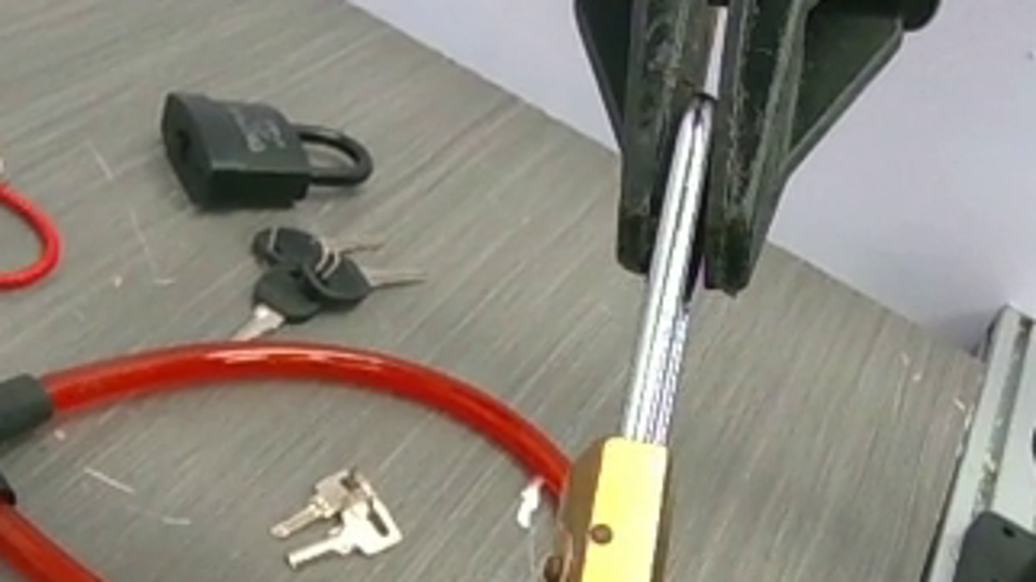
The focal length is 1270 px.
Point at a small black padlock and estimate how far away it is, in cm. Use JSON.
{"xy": [236, 149], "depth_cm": 52.4}
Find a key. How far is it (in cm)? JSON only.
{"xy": [281, 294], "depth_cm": 50.2}
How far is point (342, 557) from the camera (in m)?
0.425
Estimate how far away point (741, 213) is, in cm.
15.4
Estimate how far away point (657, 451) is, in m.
0.131
